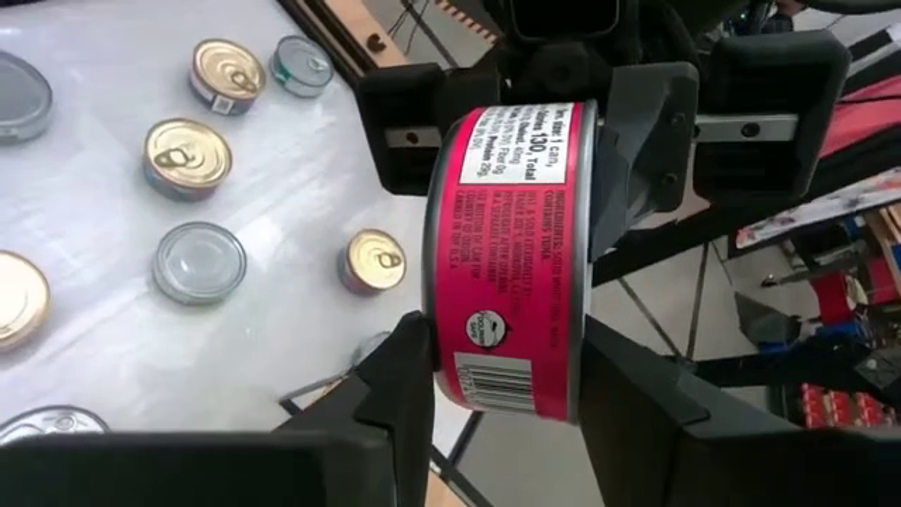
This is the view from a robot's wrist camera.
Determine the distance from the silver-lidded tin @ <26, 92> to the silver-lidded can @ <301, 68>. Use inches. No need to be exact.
13
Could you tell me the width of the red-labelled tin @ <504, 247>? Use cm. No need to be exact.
3
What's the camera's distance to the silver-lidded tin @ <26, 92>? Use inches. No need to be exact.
17
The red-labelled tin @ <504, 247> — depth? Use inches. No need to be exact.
4
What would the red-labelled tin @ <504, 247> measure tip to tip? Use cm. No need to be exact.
7
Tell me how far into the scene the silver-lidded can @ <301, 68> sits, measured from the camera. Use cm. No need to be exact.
67
